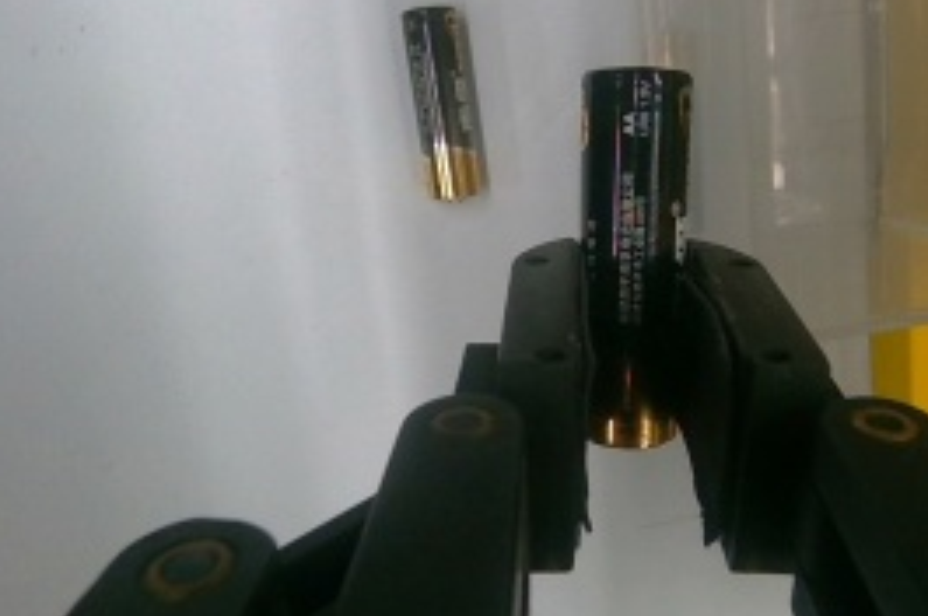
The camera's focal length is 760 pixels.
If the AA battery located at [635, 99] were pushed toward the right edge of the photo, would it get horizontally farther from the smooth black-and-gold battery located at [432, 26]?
yes
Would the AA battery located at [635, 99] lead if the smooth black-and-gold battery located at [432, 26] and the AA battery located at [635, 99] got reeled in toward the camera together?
yes
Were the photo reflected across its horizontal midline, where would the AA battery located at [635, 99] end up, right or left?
right
